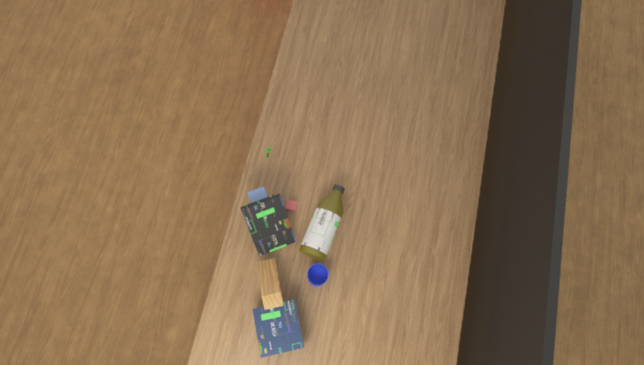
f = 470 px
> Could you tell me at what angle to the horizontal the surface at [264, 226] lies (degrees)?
46
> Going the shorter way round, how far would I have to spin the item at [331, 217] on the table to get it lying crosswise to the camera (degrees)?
68
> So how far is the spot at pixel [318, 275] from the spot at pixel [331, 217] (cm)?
15
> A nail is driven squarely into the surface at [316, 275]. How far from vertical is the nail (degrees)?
0
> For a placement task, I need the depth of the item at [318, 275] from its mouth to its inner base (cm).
4
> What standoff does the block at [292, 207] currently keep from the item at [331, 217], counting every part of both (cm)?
5
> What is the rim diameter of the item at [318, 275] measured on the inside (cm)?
5
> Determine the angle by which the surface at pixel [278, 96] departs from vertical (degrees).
90
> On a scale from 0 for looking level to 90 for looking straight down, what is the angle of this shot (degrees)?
73
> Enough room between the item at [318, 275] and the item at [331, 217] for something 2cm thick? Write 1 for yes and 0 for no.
0
